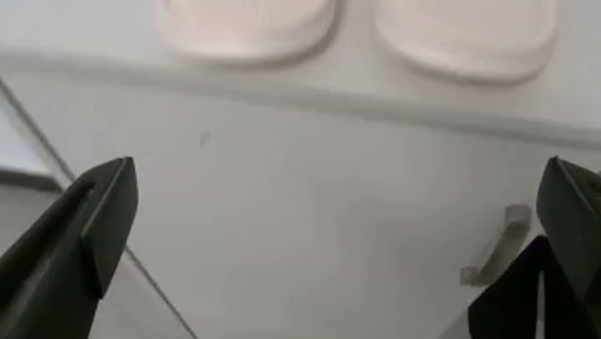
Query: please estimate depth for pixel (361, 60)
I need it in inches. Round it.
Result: 10 in, roughly.
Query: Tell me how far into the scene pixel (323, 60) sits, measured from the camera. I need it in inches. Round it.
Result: Depth: 10 in.
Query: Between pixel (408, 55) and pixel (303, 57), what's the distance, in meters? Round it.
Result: My estimate is 0.05 m.
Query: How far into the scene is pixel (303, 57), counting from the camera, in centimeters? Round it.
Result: 24 cm from the camera.
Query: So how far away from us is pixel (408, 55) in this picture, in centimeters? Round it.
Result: Roughly 24 cm from the viewpoint.
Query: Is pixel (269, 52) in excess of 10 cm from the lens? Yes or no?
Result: Yes.
